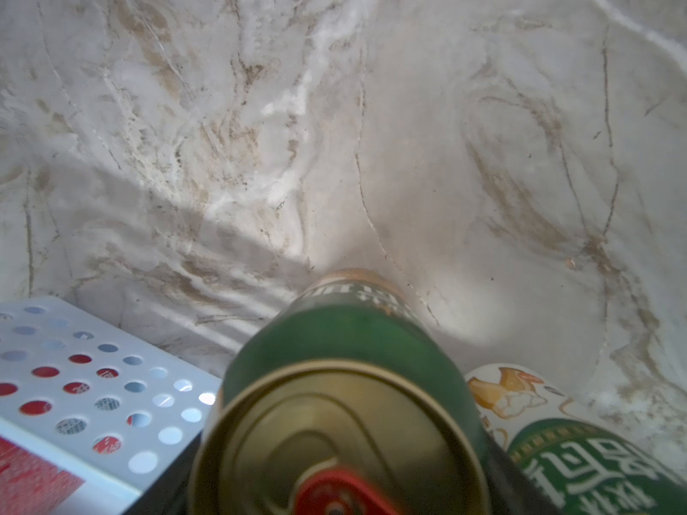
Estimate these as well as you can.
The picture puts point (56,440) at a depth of 93 mm.
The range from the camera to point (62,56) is 169 mm.
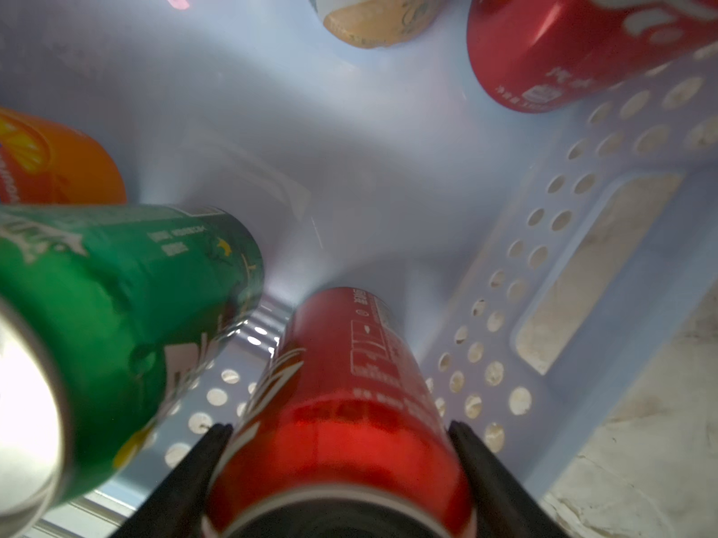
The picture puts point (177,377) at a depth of 73 mm.
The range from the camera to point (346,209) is 154 mm.
